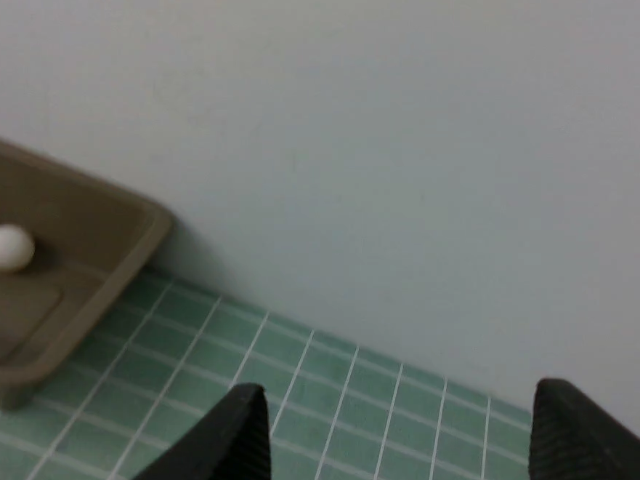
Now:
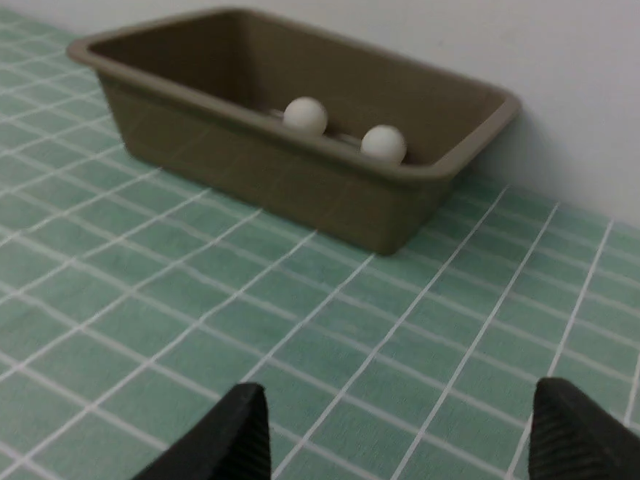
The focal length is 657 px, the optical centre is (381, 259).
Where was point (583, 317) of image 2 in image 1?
hidden
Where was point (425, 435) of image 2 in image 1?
out of view
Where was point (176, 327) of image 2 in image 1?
out of view
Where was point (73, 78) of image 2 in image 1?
out of view
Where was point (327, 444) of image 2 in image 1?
out of view
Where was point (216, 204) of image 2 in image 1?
out of view
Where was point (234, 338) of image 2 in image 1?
out of view
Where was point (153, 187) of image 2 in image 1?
out of view
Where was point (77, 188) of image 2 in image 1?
out of view
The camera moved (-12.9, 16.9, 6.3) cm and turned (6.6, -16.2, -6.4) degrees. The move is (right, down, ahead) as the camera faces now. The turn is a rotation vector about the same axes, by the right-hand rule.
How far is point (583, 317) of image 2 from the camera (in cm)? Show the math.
Same point in image 1: hidden, so can't triangulate
Depth by eye ≈ 39.5 cm
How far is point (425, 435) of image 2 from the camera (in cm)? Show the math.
Same point in image 1: out of view, so can't triangulate
Depth by eye ≈ 30.2 cm
